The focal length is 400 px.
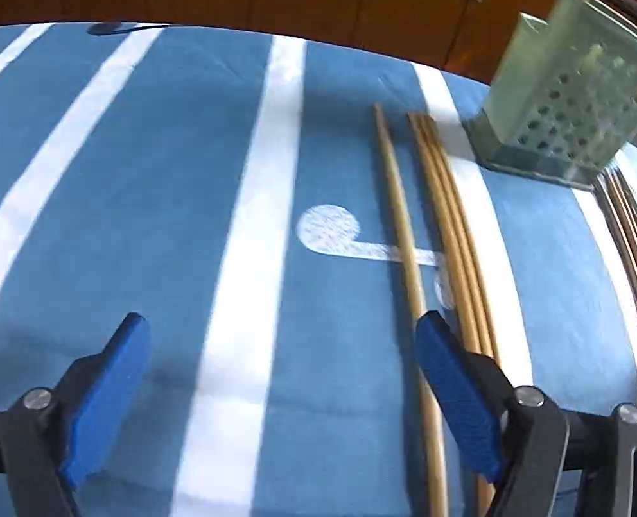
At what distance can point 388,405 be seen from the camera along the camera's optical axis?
0.155 meters

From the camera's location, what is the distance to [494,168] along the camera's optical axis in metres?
0.263

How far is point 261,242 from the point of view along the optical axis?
0.188 m

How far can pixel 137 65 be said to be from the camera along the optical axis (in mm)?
252

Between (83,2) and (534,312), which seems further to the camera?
(83,2)

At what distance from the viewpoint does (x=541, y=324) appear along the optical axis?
0.193 m

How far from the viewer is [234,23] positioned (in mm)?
1182

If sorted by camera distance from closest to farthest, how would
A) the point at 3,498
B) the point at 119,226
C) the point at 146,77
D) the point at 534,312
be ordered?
the point at 3,498 → the point at 119,226 → the point at 534,312 → the point at 146,77

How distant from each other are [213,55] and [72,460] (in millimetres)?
298

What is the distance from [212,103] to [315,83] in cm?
8.3

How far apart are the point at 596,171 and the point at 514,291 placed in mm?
166

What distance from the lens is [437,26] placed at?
3.877 feet

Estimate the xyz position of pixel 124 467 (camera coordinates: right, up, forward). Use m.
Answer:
(-0.068, -0.079, 0.118)

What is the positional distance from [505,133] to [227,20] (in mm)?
1265

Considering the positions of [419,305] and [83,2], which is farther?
[83,2]

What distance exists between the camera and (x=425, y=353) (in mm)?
112

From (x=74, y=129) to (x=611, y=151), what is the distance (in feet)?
1.300

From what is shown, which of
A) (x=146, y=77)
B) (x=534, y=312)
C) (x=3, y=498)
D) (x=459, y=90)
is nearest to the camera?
(x=3, y=498)

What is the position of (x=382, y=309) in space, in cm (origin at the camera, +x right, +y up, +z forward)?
(3.0, -2.4, 18.0)

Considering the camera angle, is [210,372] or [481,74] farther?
[481,74]

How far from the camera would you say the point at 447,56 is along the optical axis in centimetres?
128.3

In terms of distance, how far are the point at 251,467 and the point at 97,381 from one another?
0.077 metres

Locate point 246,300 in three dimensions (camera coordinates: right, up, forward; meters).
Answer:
(-0.031, -0.018, 0.168)
